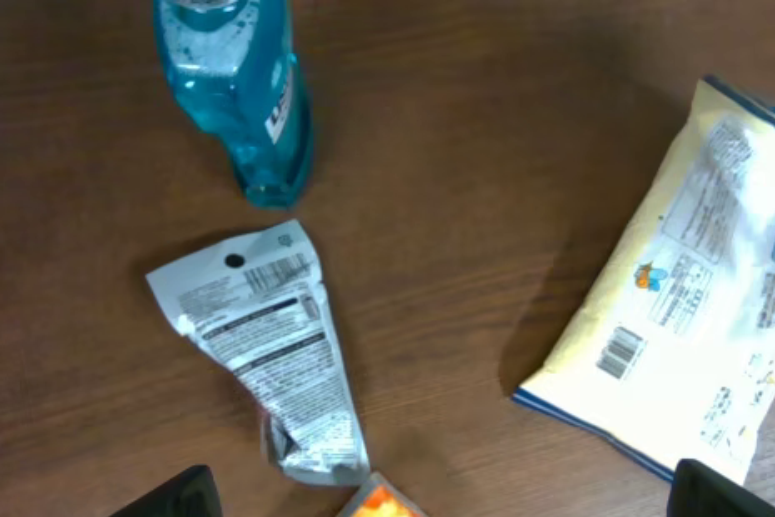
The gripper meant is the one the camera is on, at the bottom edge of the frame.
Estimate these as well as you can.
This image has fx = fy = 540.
the packet at (670, 359) ahead of fingertips along the tool axis - 17.8 centimetres
the packet at (670, 359) left-right offset from the gripper axis - Right by 12.1 centimetres
